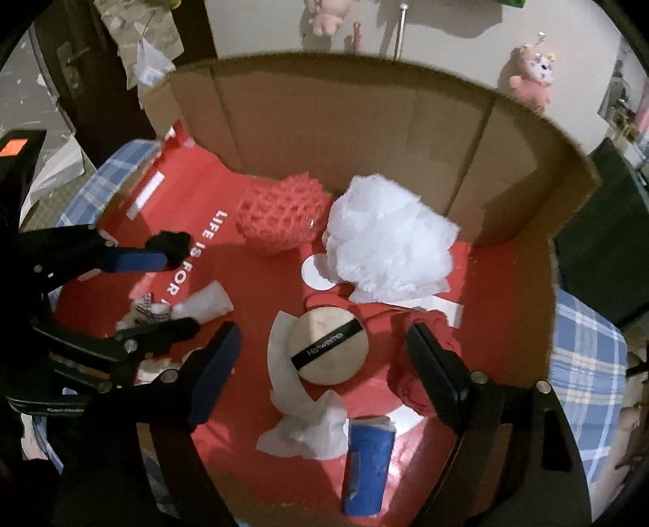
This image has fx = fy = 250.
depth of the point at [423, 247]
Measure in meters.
0.139 m.

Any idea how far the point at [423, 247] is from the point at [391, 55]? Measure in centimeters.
96.4 cm.

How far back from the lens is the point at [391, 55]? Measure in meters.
0.691 m.

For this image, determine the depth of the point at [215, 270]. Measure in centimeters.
20.6 cm.

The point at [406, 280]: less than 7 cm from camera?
No.

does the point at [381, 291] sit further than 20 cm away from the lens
No.

